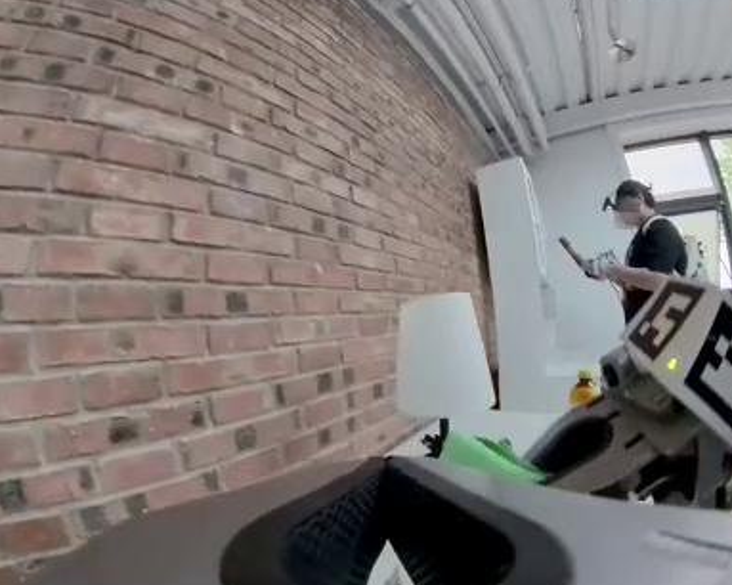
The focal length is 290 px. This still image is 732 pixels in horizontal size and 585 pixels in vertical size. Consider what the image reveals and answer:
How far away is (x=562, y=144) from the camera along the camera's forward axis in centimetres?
233.3

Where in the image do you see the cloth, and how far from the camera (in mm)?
(488, 452), 167 mm

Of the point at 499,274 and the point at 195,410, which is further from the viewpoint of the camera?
the point at 499,274

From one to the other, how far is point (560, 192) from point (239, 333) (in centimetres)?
297.3

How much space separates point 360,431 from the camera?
65.6cm

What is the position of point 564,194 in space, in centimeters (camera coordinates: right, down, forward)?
(185.8, -97.4, 232.9)

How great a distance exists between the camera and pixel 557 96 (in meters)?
2.12

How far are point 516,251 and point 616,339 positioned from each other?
166.2cm

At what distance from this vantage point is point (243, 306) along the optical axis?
48.8cm

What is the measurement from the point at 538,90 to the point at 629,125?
3.287 feet

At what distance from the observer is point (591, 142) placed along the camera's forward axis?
7.128 feet

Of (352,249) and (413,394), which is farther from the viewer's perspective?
(352,249)

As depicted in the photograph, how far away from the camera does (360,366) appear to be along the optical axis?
69.5 centimetres

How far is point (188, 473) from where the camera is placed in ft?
1.17

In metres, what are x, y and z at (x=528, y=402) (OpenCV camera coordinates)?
(0.859, 0.576, 1.318)

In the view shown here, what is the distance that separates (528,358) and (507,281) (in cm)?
42.1

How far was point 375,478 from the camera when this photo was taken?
0.09 metres

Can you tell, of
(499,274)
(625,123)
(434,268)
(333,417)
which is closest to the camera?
(333,417)
